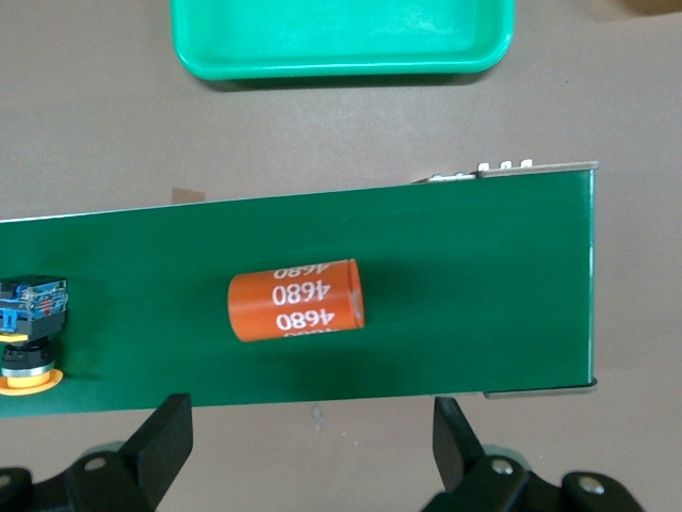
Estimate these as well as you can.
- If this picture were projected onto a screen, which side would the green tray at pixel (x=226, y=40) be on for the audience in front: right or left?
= left
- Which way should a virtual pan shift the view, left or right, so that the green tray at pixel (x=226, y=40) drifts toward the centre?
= left
